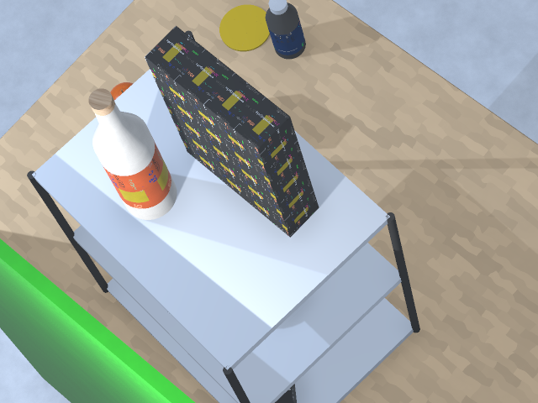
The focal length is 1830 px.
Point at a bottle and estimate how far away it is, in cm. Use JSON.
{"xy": [285, 29], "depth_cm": 305.1}
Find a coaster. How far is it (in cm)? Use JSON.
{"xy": [244, 28], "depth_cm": 317.8}
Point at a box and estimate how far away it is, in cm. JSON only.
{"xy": [234, 130], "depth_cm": 226.4}
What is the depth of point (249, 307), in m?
2.475
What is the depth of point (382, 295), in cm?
269.3
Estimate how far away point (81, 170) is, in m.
2.597
